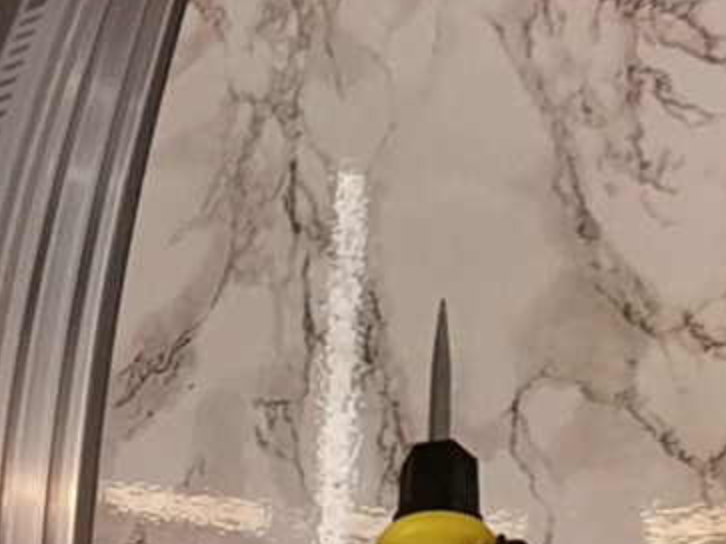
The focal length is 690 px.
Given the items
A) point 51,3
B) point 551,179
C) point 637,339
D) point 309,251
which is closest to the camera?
point 637,339

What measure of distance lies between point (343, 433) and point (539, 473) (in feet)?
0.204

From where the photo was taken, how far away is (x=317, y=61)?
27.0cm

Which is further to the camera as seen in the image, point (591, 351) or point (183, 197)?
point (183, 197)

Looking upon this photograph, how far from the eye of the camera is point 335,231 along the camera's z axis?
24.0cm

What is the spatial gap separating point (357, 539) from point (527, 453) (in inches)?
2.29

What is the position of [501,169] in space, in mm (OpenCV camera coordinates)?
(46, -34, 227)

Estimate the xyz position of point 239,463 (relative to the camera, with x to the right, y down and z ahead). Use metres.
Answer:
(-0.042, 0.064, 0.223)

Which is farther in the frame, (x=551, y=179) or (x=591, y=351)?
(x=551, y=179)

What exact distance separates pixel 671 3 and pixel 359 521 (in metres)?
0.212

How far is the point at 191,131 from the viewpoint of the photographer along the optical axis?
0.918 ft

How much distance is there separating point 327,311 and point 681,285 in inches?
4.51

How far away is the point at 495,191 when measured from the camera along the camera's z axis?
22.5 cm

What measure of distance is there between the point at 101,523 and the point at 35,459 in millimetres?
44

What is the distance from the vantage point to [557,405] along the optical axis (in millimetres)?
195

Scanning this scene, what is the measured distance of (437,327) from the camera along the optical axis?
0.216 m

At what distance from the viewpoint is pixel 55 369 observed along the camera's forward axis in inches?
10.35

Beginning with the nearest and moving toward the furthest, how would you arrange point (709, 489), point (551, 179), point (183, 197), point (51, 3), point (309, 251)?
point (709, 489) < point (551, 179) < point (309, 251) < point (183, 197) < point (51, 3)

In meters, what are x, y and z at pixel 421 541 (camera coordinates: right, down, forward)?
(0.008, 0.038, 0.091)

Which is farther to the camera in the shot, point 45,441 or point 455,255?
point 45,441

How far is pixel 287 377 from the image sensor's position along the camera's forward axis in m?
0.228

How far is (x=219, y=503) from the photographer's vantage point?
22.1 cm

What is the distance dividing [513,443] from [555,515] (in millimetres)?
25
